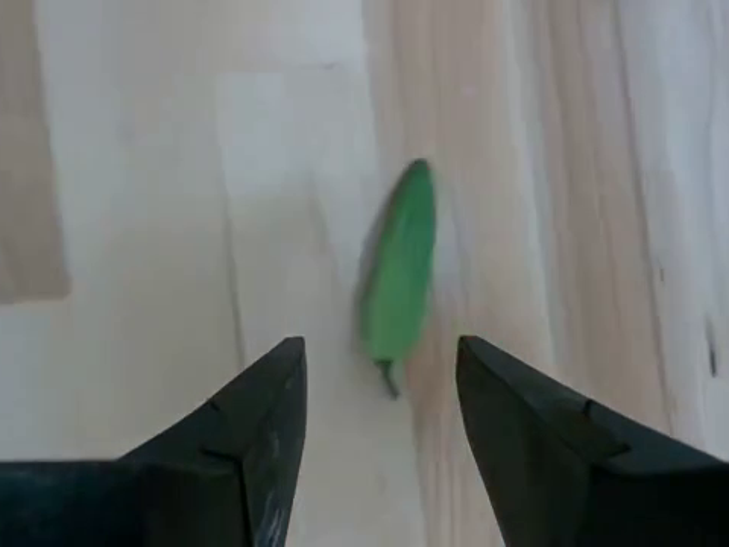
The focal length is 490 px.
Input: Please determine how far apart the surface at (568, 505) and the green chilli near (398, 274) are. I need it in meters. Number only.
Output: 0.073
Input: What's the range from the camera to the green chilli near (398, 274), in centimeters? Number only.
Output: 12.9
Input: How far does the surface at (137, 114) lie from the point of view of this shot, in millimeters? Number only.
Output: 129
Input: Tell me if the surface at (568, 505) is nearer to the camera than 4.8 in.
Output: yes
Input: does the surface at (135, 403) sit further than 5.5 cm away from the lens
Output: yes
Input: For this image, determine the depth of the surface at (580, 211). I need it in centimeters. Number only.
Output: 14.7
